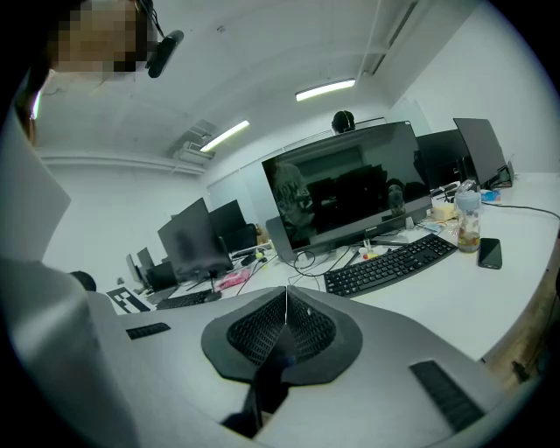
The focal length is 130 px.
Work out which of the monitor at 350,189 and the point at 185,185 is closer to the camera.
The monitor at 350,189
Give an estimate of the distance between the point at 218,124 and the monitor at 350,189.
11.9 feet
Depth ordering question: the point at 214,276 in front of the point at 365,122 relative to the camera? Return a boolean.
True
